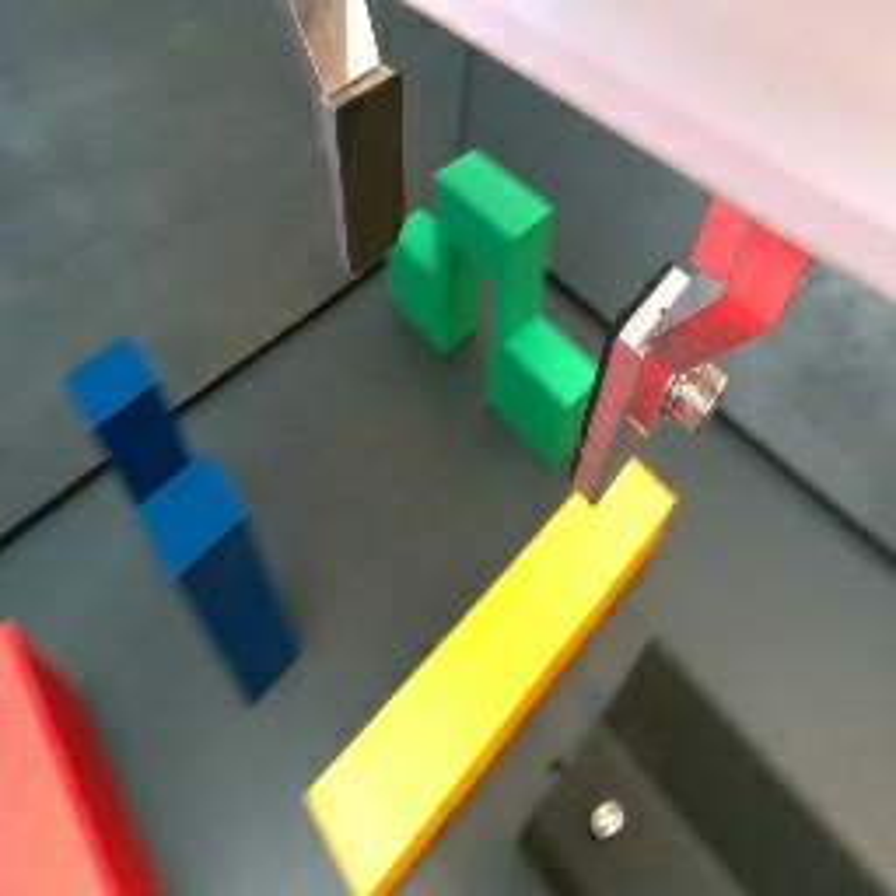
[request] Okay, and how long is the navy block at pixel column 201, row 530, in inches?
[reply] 4 inches
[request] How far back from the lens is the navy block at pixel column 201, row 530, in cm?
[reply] 20 centimeters
